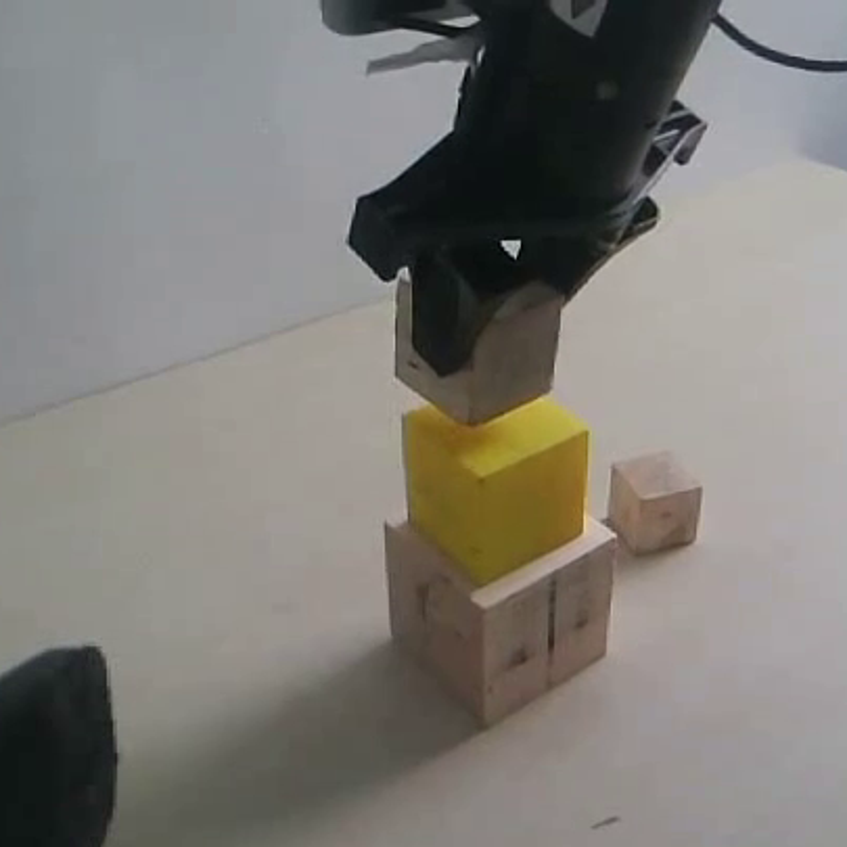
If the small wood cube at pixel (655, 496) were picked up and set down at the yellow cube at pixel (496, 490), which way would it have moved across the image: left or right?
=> left
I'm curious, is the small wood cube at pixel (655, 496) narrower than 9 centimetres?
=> yes
